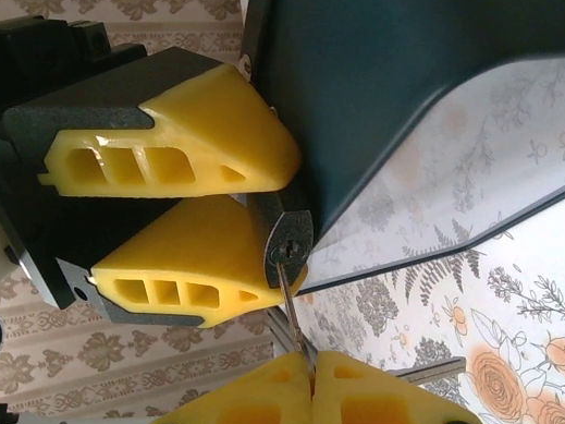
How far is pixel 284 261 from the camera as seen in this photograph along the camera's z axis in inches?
4.71

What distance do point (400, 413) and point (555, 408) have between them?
18.1 centimetres

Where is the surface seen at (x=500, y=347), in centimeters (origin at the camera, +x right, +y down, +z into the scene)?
(12.0, 7.4, 22.6)

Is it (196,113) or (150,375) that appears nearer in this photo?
(196,113)

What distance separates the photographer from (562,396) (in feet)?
0.629

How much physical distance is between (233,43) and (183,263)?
684mm

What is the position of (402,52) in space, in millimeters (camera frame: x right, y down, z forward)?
(19, -25, 66)

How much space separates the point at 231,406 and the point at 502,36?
73 mm

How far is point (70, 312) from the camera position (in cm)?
70.8

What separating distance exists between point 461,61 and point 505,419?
24.1 centimetres

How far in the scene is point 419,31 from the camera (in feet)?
0.207

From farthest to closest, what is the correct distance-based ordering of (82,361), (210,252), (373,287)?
(82,361)
(373,287)
(210,252)

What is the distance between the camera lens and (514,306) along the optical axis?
21.3 centimetres

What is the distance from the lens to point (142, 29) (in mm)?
698

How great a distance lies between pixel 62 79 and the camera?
0.140 m

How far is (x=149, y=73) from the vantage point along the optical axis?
11.9 cm

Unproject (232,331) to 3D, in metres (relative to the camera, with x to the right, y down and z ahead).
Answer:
(-0.092, 0.221, 0.790)

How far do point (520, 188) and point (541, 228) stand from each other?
0.84 inches

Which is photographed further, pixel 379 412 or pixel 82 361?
pixel 82 361

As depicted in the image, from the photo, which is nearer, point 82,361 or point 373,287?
point 373,287

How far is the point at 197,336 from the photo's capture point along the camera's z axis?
0.771 metres

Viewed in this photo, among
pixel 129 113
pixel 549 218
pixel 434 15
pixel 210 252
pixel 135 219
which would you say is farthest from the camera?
pixel 549 218
